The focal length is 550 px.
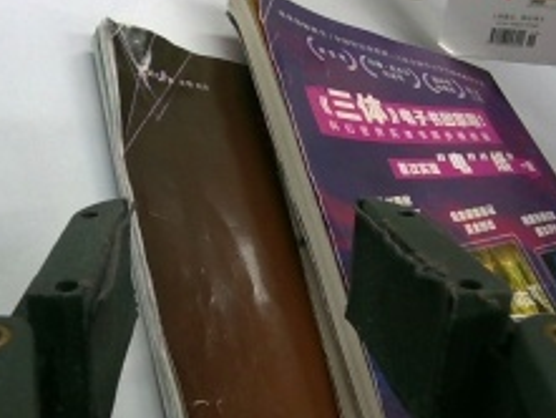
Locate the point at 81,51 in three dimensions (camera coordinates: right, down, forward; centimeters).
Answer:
(-7.6, -6.1, 20.3)

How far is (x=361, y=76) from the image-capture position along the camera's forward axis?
26.2 cm

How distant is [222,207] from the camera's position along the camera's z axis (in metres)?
0.192

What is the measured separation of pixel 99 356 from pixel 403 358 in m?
0.046

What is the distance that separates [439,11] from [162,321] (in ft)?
1.145

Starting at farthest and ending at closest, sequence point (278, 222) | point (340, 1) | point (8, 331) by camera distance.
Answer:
1. point (340, 1)
2. point (278, 222)
3. point (8, 331)

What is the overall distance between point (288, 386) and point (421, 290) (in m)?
0.097

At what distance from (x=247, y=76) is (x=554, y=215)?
0.167m

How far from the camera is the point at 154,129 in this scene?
0.192 meters

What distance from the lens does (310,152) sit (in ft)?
0.664

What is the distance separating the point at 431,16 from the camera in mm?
403

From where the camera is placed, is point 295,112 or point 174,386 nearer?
point 174,386

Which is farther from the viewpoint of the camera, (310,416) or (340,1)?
(340,1)

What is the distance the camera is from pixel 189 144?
0.654 ft

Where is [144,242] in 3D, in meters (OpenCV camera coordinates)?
(-0.041, 0.010, 0.165)

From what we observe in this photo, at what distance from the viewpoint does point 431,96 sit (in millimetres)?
292

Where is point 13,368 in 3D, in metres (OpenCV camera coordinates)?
(-0.030, 0.018, 0.059)

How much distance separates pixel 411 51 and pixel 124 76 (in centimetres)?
17.5

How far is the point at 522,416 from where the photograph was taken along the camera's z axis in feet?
0.231

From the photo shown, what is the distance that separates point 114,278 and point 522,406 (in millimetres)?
56

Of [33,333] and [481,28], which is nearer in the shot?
[33,333]

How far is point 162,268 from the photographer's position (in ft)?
0.541

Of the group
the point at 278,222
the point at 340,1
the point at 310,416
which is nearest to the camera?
the point at 310,416
